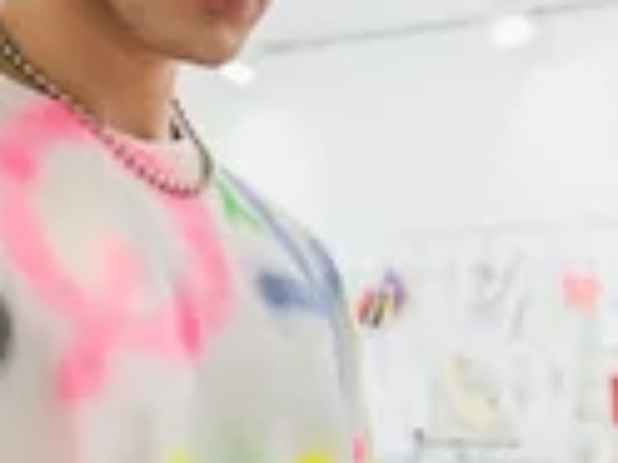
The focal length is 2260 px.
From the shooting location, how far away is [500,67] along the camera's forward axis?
443 centimetres

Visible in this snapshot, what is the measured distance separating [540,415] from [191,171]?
3.31m

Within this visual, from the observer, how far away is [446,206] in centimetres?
446

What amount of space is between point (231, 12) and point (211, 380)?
16cm

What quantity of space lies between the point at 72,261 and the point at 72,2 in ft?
0.49

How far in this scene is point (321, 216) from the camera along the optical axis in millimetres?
4679

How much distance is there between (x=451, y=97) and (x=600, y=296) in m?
0.58

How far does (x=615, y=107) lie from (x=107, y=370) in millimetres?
3467

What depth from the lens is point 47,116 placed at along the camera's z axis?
906 millimetres

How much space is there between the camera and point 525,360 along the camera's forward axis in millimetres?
4271

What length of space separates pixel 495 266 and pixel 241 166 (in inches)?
30.5

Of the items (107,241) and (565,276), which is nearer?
(107,241)

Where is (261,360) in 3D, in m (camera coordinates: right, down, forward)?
(-0.02, 0.05, 0.93)

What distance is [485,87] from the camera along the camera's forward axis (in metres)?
4.45

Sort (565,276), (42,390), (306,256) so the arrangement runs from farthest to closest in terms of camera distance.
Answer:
(565,276)
(306,256)
(42,390)

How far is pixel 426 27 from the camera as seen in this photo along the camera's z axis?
4.58 metres

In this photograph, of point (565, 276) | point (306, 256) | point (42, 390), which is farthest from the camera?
point (565, 276)

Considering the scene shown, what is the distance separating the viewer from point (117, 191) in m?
0.90

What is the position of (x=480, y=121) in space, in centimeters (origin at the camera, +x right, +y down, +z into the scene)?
(34, -22, 445)

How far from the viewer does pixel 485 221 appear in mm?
4386

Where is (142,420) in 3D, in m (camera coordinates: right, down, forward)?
(-0.06, 0.07, 0.84)

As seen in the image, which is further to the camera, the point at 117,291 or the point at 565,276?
the point at 565,276
